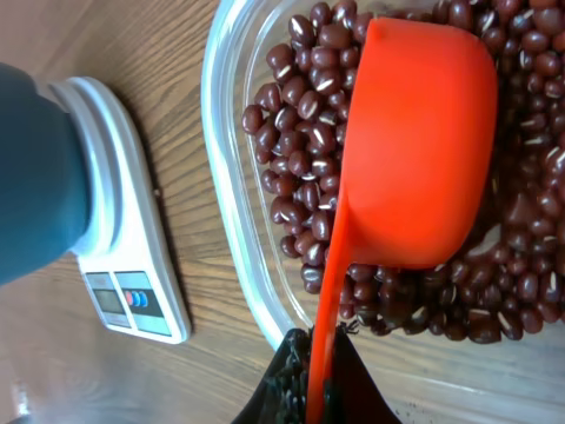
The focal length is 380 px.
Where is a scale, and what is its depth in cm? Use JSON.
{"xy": [121, 247], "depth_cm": 29.5}
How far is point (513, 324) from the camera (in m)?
0.098
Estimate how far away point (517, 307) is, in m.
0.098
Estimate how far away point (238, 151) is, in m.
0.110
